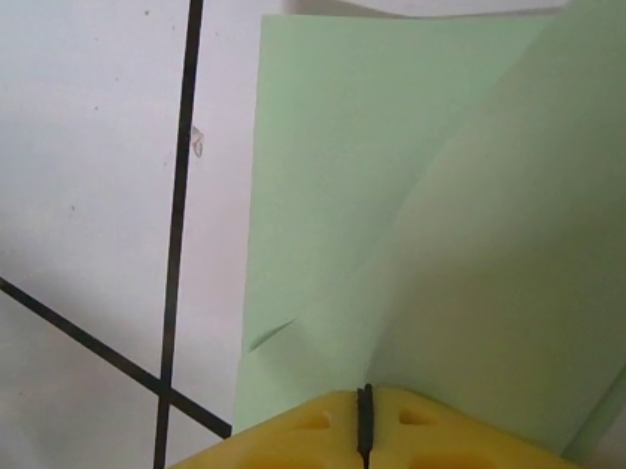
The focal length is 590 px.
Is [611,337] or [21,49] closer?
[611,337]

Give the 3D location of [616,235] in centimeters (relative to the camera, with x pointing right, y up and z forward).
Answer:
(3.6, 0.0, 6.7)

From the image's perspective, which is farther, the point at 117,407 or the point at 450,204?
the point at 117,407

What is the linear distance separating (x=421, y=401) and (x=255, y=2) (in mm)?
72

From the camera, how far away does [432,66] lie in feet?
0.266

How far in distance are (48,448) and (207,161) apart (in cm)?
10.7

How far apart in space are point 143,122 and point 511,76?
0.268 ft

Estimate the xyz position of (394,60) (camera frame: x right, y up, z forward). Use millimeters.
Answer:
(12, 26, 85)

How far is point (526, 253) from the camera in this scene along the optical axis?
74 mm

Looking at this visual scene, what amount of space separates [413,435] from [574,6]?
57mm

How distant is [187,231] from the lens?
122 millimetres

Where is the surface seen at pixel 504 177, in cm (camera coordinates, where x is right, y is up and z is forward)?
(2.5, 0.7, 7.4)

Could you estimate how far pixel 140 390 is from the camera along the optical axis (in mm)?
139

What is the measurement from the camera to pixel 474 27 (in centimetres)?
7.7

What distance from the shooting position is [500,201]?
0.075m

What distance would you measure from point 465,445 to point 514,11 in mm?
55

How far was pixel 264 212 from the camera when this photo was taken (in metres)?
0.107

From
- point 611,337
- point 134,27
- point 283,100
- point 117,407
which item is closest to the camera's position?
point 611,337

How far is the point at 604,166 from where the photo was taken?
6.6 cm

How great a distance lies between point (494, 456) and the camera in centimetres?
6.9

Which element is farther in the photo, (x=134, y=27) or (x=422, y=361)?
(x=134, y=27)

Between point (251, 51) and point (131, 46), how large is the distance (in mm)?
36

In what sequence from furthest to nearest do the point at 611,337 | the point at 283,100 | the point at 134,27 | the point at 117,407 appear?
the point at 117,407 > the point at 134,27 > the point at 283,100 > the point at 611,337
